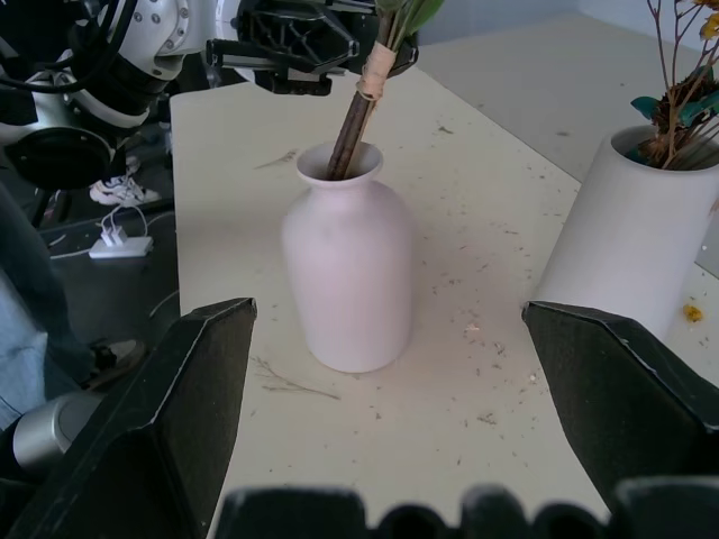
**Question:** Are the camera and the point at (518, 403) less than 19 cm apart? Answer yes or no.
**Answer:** no

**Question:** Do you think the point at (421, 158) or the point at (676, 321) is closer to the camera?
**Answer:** the point at (676, 321)

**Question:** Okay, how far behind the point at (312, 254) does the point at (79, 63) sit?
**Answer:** about 5.3 cm

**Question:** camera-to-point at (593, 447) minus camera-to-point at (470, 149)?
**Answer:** about -43.5 cm

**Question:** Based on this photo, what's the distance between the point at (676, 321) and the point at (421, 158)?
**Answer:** about 29.5 cm

